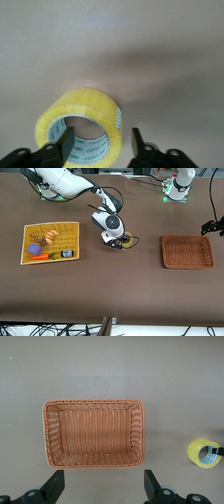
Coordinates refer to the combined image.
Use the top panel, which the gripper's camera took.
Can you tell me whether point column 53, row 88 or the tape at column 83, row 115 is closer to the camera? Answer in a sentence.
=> Point column 53, row 88 and the tape at column 83, row 115 differ in depth, and the closer of them is the tape at column 83, row 115.
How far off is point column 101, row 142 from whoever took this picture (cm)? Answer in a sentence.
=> In camera coordinates, point column 101, row 142 has a depth of 20.2 cm.
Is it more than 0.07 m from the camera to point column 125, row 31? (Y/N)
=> Y
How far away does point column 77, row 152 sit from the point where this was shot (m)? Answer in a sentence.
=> The camera is separated from point column 77, row 152 by 0.190 m.
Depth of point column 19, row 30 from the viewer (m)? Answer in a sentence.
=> Measured from the camera, point column 19, row 30 is 0.179 m away.
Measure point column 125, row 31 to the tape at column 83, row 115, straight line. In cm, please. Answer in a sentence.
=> The vector from point column 125, row 31 to the tape at column 83, row 115 has a length of 11.4 cm.
